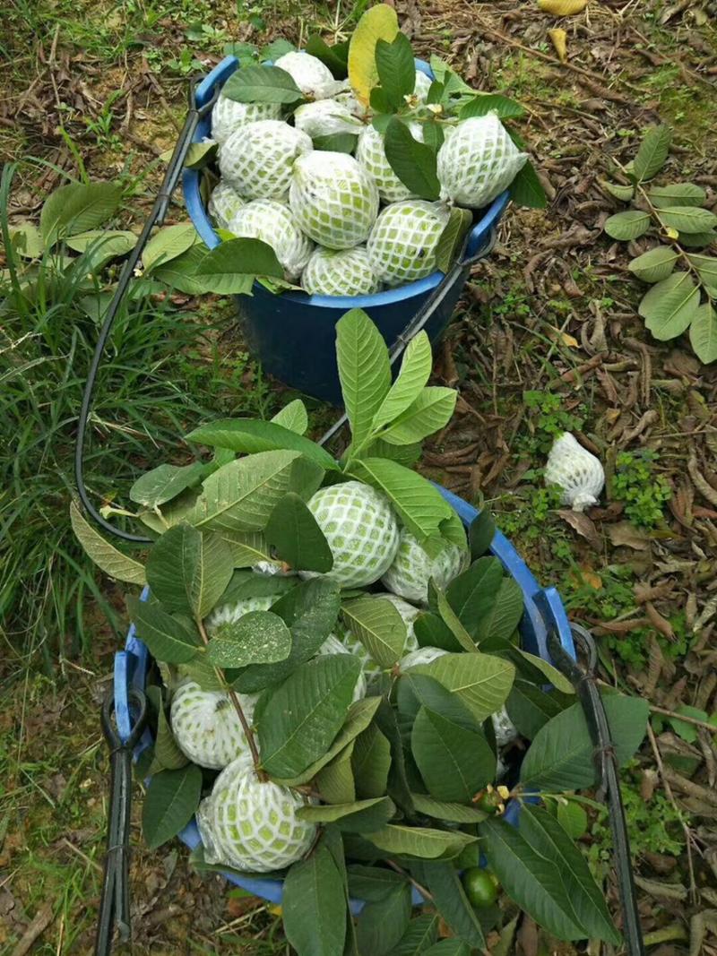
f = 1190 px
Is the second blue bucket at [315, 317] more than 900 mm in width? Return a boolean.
False
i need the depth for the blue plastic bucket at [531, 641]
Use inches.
About 41.0 in
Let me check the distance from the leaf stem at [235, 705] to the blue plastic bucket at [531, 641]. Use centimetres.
About 27.9 cm
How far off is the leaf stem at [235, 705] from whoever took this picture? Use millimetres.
About 916 mm
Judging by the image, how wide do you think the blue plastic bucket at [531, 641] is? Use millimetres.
About 376 mm
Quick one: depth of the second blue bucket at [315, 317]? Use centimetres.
About 123.9 cm
